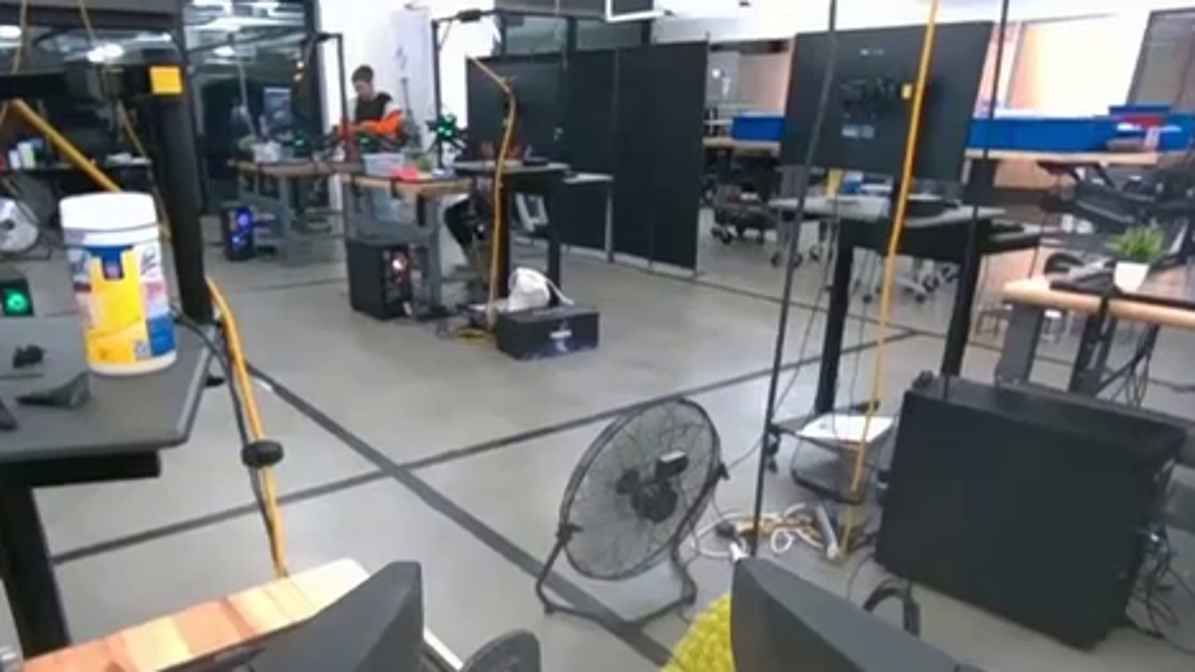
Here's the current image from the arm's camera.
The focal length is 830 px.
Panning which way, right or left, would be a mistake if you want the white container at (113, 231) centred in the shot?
right
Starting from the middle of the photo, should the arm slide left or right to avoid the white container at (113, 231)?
right
